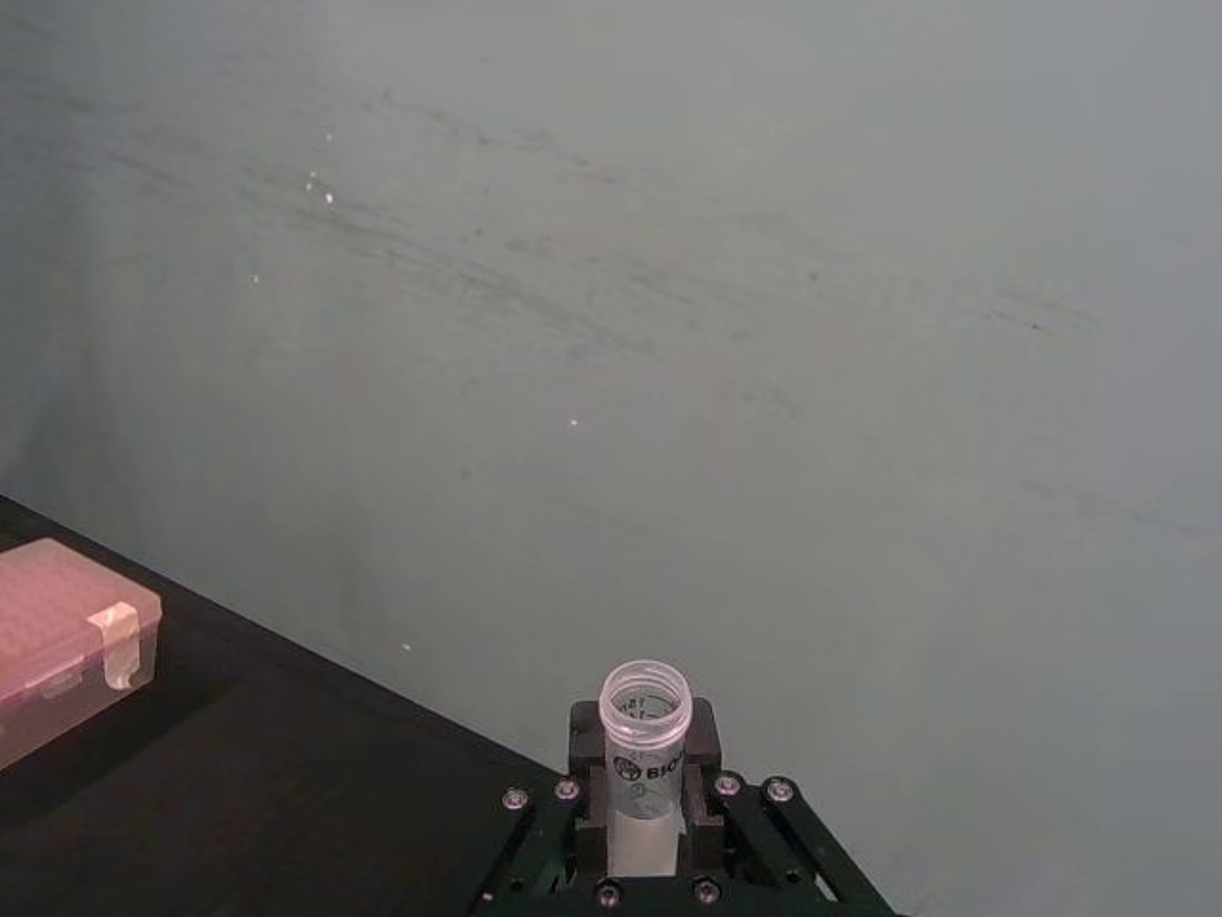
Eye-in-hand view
I'm about to grab the test tube. How wide is it?
[1] 0.015 metres
[2] 0.071 metres
[3] 0.156 metres
[4] 0.033 metres

[1]

Give an estimate of the overall length of the test tube.
[1] 0.051 metres
[2] 0.031 metres
[3] 0.011 metres
[4] 0.018 metres

[2]

Depth estimate for the test tube, please.
[1] 0.091 metres
[2] 0.150 metres

[2]

